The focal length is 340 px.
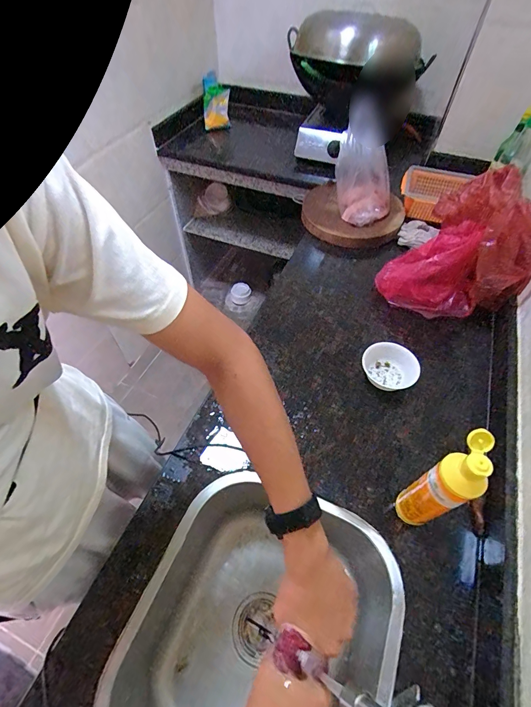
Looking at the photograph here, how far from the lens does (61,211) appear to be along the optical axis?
0.782 feet

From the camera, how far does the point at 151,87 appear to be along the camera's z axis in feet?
4.65

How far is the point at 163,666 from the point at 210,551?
0.20 metres

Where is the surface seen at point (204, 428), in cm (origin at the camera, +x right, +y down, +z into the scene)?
(-11.7, 14.4, 66.1)

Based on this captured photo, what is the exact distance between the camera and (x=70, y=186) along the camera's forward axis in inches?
9.53

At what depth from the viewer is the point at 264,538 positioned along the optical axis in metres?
0.75

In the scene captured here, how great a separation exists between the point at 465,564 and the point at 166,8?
6.448 ft

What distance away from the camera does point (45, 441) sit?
0.44 metres

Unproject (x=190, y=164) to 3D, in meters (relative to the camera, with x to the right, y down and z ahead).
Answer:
(-0.319, -0.802, 1.456)

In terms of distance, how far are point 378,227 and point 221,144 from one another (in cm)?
85.4

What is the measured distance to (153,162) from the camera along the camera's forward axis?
4.876 feet

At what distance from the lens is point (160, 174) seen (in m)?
1.53

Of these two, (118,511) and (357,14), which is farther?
(357,14)

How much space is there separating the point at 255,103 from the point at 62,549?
6.644 feet

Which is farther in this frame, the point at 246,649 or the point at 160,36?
the point at 160,36

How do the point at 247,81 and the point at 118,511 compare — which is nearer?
the point at 118,511

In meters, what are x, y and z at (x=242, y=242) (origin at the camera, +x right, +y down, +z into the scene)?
(-0.116, -0.556, 1.729)

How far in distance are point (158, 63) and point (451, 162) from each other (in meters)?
1.22

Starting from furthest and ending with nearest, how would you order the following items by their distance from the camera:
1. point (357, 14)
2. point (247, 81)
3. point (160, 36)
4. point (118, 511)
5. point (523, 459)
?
point (247, 81) > point (160, 36) > point (357, 14) > point (118, 511) > point (523, 459)

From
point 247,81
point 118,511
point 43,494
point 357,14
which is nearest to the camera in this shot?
point 43,494

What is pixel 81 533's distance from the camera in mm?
496

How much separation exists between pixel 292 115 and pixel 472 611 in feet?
6.05

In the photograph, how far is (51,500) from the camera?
1.444 ft
